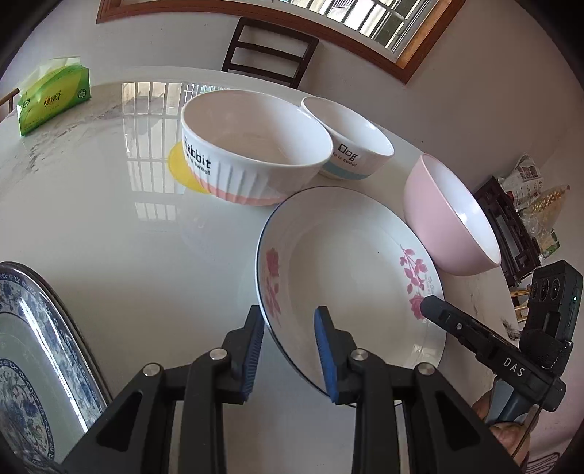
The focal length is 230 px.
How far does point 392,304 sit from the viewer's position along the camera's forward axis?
0.578 ft

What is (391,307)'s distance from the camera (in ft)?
0.572

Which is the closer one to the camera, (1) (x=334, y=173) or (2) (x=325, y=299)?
(2) (x=325, y=299)

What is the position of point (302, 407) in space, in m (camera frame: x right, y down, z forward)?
(0.009, 0.094, 0.111)

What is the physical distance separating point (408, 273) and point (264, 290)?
145 mm

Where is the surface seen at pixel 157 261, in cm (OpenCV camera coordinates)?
(-8.3, 0.6, 12.5)

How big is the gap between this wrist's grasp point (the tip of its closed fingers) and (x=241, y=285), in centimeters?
3.3

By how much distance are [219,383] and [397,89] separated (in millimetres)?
1303

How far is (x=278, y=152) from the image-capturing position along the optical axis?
194 mm

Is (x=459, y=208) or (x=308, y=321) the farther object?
(x=459, y=208)

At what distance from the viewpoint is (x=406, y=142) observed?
489 mm

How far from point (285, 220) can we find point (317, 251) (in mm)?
38

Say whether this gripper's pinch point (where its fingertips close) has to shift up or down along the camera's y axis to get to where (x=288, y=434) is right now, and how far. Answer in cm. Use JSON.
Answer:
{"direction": "down", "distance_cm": 7.2}

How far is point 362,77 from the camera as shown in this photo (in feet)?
2.558

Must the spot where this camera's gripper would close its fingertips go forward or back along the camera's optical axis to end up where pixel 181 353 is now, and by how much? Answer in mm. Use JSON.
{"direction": "back", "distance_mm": 26}

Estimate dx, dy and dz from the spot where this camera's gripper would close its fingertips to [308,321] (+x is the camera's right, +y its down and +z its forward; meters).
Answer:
(0.014, 0.010, 0.009)

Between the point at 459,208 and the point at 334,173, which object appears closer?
the point at 334,173

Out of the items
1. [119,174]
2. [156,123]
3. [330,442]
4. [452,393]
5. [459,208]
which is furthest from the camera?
[459,208]

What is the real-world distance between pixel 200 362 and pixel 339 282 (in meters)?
0.123

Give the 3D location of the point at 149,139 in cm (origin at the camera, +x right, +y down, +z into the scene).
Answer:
(-14.1, -11.6, 17.5)

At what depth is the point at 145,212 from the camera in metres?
0.138

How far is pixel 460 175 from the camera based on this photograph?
137.5 cm

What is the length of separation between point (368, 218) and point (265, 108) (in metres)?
0.139

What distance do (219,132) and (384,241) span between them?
0.588 feet

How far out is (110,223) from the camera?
0.401 feet

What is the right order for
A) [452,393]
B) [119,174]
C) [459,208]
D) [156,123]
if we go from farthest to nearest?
[459,208] > [156,123] > [119,174] > [452,393]

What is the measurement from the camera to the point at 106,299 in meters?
0.100
